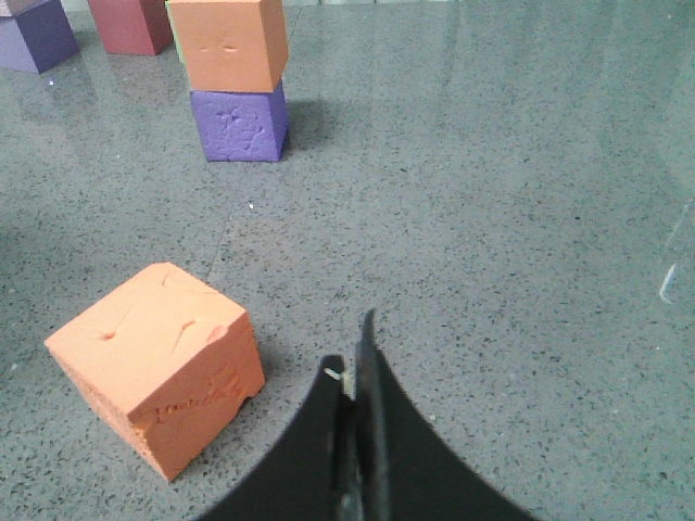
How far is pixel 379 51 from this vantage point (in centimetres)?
56.8

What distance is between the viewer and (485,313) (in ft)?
1.001

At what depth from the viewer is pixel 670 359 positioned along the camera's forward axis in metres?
0.278

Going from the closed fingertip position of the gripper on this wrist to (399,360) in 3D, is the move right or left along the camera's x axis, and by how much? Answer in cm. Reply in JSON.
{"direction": "right", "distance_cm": 2.6}

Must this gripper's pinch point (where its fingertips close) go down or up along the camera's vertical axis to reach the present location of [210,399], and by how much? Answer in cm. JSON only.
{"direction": "down", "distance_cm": 3.6}

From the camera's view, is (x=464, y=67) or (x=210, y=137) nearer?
(x=210, y=137)

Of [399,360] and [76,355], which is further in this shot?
[399,360]

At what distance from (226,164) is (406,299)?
0.646ft

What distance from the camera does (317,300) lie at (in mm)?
317

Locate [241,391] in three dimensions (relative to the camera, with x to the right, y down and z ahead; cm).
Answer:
(-5.0, 6.9, 25.9)

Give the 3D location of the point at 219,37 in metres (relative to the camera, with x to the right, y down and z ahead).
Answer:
(-0.082, -0.140, 0.358)

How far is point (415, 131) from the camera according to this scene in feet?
1.475

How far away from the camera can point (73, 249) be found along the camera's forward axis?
361 millimetres

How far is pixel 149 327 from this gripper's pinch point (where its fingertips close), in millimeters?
145

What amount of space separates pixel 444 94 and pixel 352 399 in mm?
440

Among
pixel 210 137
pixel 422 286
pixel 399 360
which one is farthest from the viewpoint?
pixel 210 137

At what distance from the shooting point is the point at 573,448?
0.246m

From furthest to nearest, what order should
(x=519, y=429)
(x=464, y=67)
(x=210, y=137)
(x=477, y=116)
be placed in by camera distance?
(x=464, y=67) > (x=477, y=116) > (x=210, y=137) > (x=519, y=429)

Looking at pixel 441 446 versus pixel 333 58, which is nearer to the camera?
pixel 441 446

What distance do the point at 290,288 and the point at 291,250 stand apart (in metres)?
0.034

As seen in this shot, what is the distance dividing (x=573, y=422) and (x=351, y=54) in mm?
436

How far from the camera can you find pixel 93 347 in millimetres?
225

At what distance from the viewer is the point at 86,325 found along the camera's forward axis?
23.5cm

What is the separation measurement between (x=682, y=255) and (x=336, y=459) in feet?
1.083

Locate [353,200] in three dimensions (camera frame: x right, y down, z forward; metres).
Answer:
(0.007, -0.034, 0.386)

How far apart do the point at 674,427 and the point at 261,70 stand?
0.319 metres

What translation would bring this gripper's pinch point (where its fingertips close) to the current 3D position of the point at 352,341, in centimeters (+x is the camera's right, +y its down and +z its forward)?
(0.2, 2.0, 17.8)
